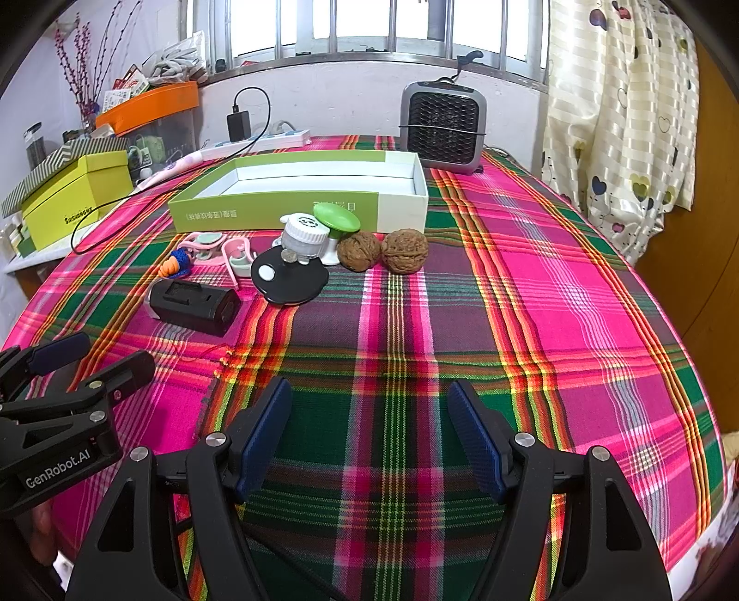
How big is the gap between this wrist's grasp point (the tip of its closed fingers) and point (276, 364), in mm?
47

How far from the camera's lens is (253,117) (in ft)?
1.88

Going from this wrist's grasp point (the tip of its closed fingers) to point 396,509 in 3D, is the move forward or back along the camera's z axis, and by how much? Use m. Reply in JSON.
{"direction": "back", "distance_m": 0.042}

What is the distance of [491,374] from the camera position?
0.429 feet

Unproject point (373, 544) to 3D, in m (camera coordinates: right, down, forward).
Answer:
(0.002, 0.085, 0.077)

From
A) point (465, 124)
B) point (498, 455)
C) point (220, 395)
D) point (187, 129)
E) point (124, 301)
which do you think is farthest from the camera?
point (187, 129)

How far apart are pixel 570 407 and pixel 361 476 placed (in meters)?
0.11

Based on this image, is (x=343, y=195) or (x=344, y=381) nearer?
(x=344, y=381)

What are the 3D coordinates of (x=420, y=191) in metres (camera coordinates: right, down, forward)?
(0.048, -0.108, 0.240)

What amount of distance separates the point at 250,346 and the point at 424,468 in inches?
4.13

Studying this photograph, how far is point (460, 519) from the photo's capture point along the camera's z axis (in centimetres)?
8.2

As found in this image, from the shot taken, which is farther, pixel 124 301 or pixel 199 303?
pixel 124 301

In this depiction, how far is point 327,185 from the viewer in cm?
30.5

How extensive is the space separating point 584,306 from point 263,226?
0.27 meters

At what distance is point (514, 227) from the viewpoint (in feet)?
0.81

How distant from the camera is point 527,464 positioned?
0.06 m

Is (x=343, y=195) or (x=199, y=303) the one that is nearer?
(x=199, y=303)

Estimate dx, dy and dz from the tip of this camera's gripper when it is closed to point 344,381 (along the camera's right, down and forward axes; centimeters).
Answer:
(-1.2, -0.4, 0.0)

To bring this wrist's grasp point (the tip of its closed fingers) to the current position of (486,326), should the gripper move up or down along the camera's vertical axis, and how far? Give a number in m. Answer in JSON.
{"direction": "up", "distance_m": 0.027}

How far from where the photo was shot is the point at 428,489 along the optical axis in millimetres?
93

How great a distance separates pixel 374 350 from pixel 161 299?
13.2 cm

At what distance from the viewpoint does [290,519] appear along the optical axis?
83 millimetres

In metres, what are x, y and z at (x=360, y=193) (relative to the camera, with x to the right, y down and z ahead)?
(-0.005, -0.087, 0.200)

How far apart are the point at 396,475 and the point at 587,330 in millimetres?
154

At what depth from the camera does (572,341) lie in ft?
0.47

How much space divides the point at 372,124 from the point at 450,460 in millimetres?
715

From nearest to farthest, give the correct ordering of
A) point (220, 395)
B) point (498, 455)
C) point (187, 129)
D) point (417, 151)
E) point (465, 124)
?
point (498, 455) < point (220, 395) < point (465, 124) < point (417, 151) < point (187, 129)
